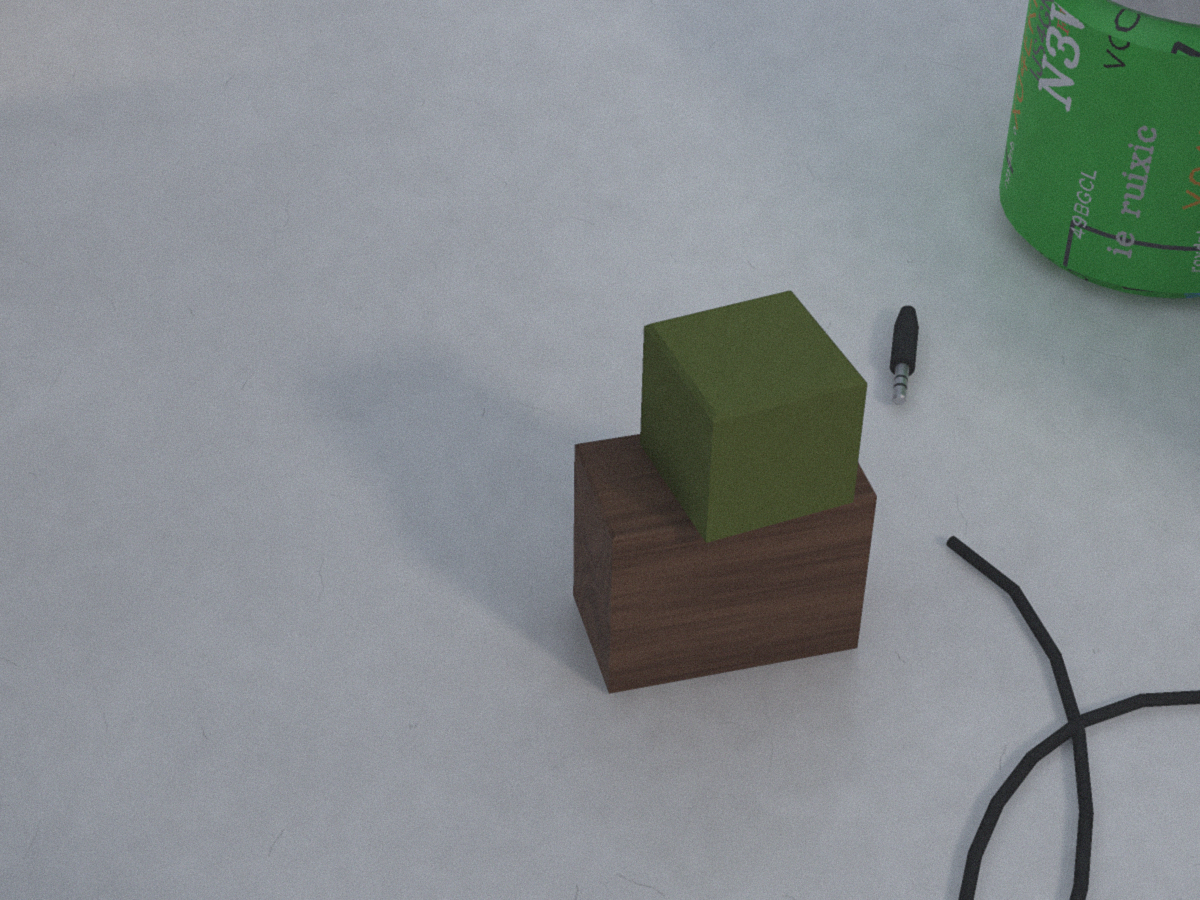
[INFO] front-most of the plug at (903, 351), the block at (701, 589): block
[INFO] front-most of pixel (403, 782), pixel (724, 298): pixel (403, 782)
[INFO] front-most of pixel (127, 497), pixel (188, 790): pixel (188, 790)
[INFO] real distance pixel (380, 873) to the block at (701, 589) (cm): 9
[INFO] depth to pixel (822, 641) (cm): 47
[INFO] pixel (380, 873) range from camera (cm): 42
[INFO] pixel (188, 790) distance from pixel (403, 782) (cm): 4
